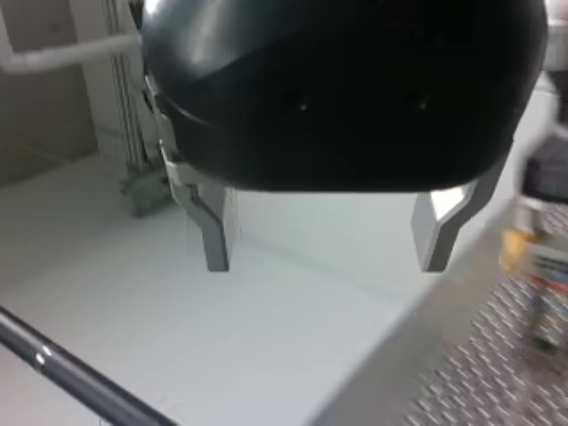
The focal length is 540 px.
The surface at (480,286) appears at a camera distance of 0.57m.
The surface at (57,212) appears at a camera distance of 2.20m.
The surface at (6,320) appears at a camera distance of 0.55m.
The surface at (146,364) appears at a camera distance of 1.44m.
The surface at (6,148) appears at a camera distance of 2.32m.
